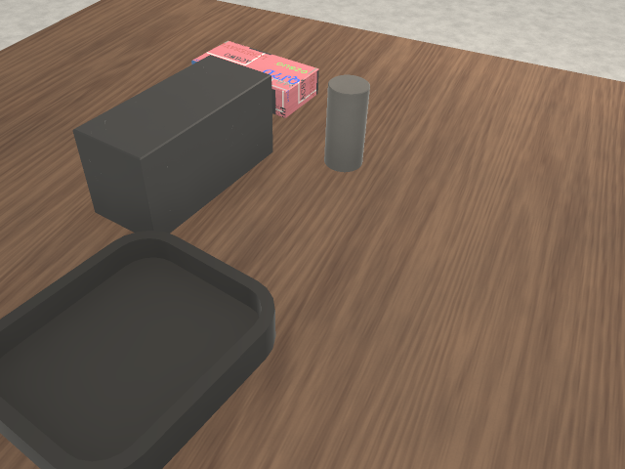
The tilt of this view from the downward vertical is 49 deg.
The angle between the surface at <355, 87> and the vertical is 90 deg.
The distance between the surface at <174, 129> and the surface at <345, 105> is 119 mm.
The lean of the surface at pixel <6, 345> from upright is 1 deg.
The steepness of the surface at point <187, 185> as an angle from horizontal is 90 deg.
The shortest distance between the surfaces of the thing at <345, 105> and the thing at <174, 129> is 40 mm.
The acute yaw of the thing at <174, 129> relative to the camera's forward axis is 31 deg.
